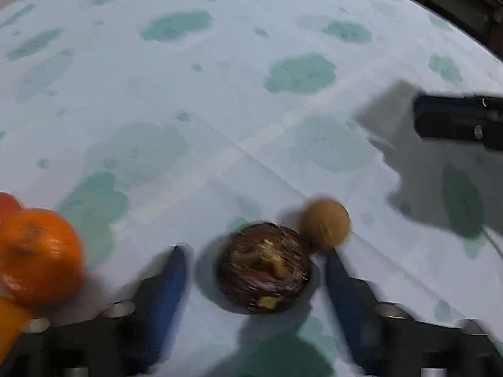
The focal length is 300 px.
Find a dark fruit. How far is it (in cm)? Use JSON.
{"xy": [264, 273], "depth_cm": 10.4}
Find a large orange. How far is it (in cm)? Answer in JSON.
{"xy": [39, 257], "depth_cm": 8.7}
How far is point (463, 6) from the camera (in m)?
1.59
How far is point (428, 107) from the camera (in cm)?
14.7
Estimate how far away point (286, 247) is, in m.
0.11
